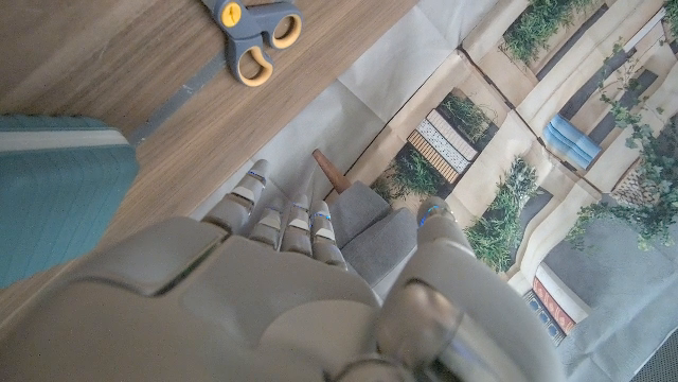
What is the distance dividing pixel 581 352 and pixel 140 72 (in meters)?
0.86

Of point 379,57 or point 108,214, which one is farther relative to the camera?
point 379,57

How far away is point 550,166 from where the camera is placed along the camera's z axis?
1.749 feet

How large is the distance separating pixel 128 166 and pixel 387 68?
47.2 centimetres

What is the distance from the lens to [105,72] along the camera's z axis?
15.6cm

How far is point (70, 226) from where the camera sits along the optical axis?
0.551 feet

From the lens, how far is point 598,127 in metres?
0.53

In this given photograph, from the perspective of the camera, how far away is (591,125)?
0.54m

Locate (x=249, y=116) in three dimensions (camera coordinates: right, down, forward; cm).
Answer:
(-12.4, -10.8, 34.3)

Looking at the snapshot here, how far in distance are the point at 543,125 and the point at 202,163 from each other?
27.93 inches

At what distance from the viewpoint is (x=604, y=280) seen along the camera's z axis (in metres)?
0.50

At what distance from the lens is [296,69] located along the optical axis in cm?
33.9

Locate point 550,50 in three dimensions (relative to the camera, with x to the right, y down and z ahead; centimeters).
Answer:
(48.3, -30.2, 52.6)

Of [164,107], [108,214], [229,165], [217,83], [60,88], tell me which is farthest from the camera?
[229,165]

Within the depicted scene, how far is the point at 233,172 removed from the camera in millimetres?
468

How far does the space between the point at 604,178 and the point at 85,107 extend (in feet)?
2.77

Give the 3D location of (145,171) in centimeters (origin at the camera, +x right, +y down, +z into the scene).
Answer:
(-21.4, -2.6, 26.6)

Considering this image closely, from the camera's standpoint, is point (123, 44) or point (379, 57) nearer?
point (123, 44)

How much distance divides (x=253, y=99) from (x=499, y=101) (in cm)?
52.6

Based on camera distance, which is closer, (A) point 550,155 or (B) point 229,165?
(B) point 229,165

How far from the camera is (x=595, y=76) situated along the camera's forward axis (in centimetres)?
54.1

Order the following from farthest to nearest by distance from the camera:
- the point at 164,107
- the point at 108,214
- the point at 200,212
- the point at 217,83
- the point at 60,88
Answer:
the point at 200,212 > the point at 217,83 > the point at 164,107 > the point at 108,214 > the point at 60,88

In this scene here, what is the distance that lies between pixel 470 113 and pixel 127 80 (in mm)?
559
